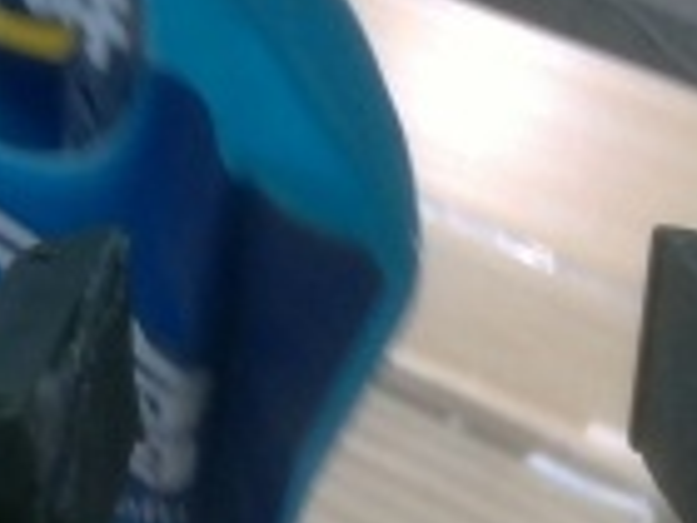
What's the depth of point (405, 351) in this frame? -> Roughly 15.4 in.
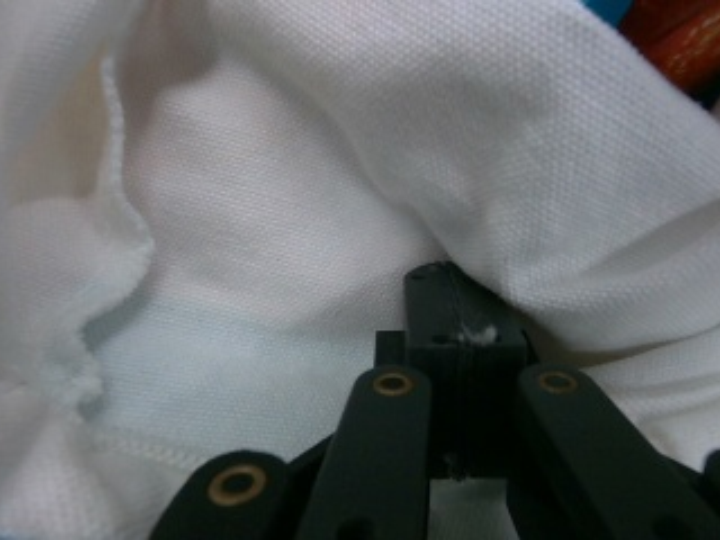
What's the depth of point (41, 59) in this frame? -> Roughly 3.3 in.
